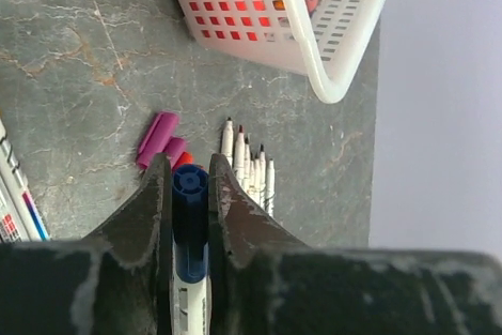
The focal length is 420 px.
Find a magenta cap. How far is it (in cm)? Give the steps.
Position in the image: (162, 127)
Edge pixels: (141, 166), (171, 112)
Size in pixels = √((171 − 141)² + (166 − 112)²) = 62 px
Real size ≈ 4.1 cm
Distance from the camera = focal length × real size ÷ size in pixels = 420 × 4.1 ÷ 62 = 27.8 cm
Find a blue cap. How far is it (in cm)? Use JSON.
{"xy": [190, 179], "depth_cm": 12.9}
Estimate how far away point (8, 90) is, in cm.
19.4
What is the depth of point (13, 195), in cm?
18.6
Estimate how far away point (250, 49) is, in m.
0.263
